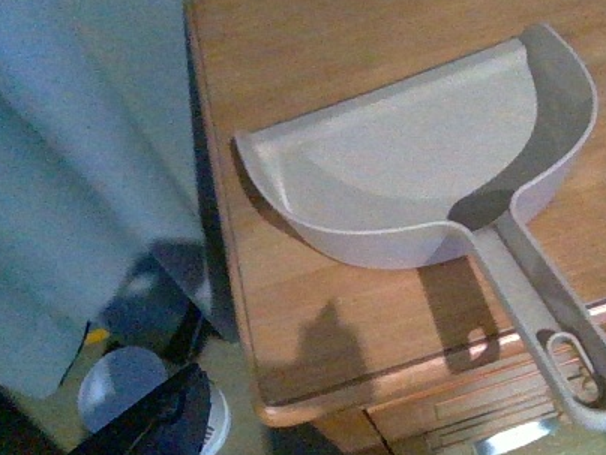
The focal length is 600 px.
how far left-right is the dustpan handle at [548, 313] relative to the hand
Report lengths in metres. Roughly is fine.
About 0.06 m to the right, I think.

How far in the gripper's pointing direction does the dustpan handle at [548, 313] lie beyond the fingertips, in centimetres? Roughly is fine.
15 cm.

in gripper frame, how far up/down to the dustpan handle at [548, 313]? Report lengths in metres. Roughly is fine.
Go 0.09 m down.

